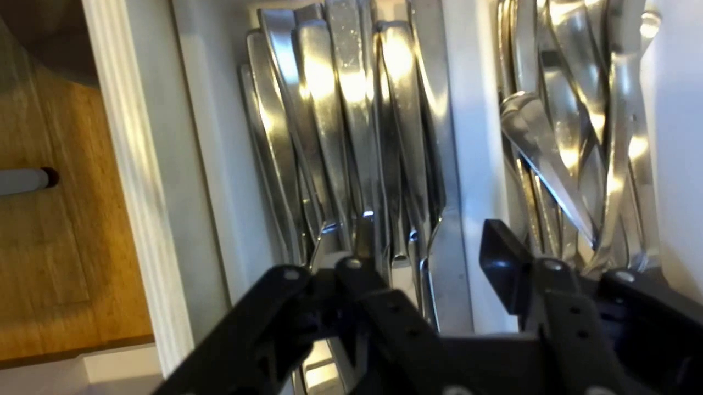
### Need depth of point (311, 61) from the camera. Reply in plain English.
Looks like 188 mm.

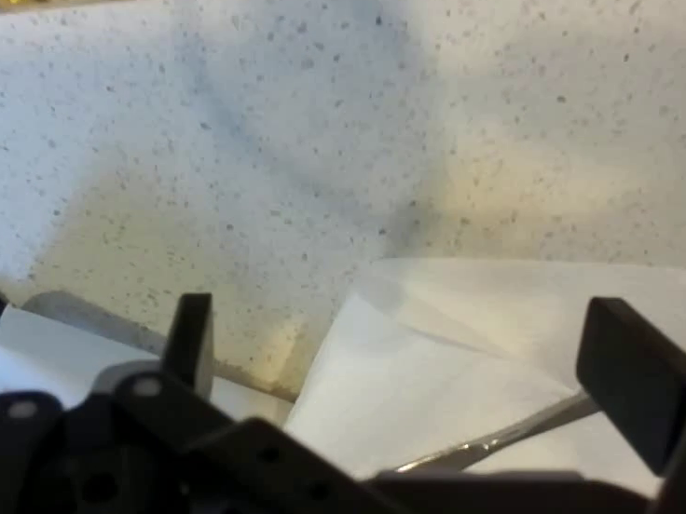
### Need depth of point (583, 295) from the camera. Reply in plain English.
Looks like 369 mm.

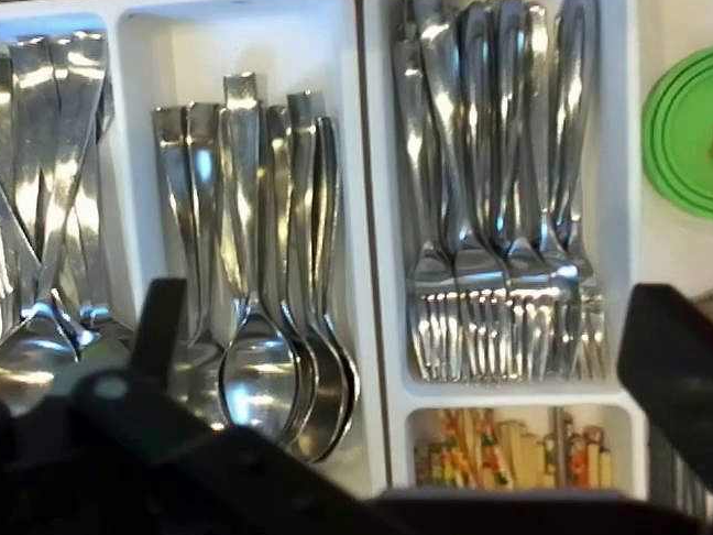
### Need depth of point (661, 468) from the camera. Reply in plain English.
Looks like 441 mm.

